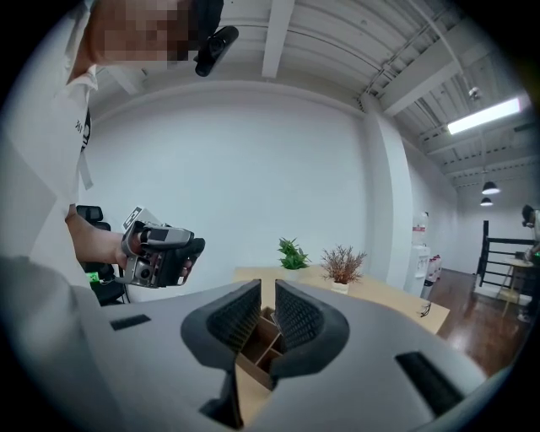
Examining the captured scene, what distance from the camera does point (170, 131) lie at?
36.28 inches

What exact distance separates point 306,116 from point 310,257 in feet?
4.781

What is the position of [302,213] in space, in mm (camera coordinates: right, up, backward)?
(303, 40, -1097)

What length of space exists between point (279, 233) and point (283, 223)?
0.306 ft

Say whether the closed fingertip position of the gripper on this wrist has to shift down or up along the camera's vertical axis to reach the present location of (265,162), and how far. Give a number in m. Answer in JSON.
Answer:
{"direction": "up", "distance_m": 0.532}

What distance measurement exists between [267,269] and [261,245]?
20.4 cm

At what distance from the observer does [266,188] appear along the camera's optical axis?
3.453 ft

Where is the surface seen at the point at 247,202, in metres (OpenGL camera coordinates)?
(-0.168, 0.120, -1.030)

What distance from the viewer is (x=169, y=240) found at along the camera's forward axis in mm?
153

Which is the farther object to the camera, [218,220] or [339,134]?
[339,134]

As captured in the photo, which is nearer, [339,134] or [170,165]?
[170,165]

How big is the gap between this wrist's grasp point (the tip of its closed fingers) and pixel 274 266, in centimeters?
102.2

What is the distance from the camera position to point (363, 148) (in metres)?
1.225

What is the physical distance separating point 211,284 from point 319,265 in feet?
3.138

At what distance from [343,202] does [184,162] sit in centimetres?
154.9

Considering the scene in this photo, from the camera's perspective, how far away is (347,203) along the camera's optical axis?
117.0cm

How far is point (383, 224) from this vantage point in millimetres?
1095

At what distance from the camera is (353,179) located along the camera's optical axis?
3.895 ft

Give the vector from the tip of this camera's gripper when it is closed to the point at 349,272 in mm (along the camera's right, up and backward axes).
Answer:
(405, -213, -425)

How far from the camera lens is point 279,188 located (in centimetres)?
106.9

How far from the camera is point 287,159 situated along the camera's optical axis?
1081 mm

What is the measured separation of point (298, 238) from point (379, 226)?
971 mm

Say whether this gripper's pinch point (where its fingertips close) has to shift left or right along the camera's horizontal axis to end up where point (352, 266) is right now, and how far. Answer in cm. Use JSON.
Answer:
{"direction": "right", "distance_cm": 41.3}

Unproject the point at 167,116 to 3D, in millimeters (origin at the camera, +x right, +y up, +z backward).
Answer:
(-1053, 1056, -909)
